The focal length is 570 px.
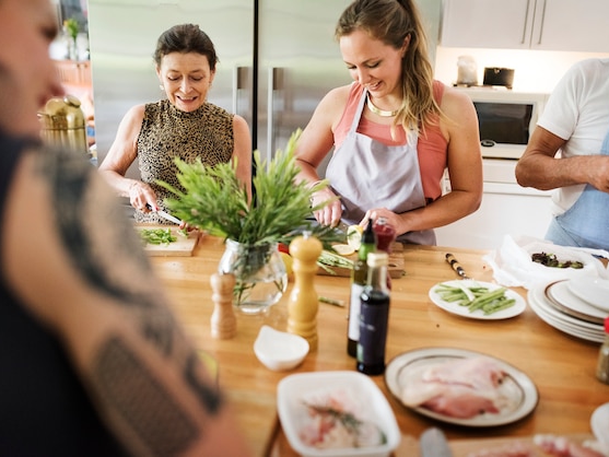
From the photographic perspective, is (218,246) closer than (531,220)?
Yes

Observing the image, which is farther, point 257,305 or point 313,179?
point 313,179

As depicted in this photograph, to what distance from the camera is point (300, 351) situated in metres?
1.10

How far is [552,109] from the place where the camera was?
2139 millimetres

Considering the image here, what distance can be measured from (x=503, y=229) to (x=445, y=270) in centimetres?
199

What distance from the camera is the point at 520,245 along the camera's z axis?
1.73 meters

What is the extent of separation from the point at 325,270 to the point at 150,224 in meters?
0.71

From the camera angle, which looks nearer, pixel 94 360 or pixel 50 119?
pixel 94 360

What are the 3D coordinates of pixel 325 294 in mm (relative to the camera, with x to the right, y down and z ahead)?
(52, 166, 1422)

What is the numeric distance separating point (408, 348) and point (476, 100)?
254 centimetres

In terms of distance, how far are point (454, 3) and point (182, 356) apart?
3.33m

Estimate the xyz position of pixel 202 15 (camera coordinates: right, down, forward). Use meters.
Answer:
(-0.57, -1.19, 3.18)

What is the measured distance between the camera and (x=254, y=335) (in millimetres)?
1200

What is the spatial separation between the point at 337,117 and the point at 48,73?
1656mm

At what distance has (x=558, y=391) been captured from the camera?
1.04 meters

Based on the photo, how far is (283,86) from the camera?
3238 mm

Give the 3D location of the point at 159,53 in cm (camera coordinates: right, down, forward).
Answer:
(-58, -70, 226)

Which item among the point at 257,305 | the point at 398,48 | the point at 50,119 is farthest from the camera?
the point at 398,48

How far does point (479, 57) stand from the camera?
3744mm

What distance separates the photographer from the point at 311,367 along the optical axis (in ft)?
3.59

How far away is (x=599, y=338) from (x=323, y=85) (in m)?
2.35

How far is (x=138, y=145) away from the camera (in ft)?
7.91

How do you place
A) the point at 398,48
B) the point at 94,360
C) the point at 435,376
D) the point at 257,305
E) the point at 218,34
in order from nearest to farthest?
the point at 94,360 → the point at 435,376 → the point at 257,305 → the point at 398,48 → the point at 218,34
